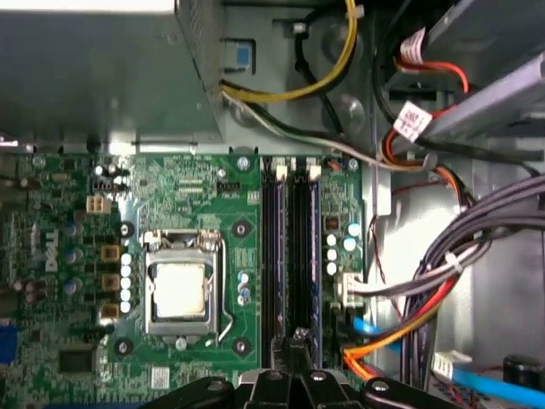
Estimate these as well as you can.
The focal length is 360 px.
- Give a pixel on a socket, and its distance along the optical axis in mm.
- (183, 290), 222 mm
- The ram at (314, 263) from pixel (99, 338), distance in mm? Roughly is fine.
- 144 mm.
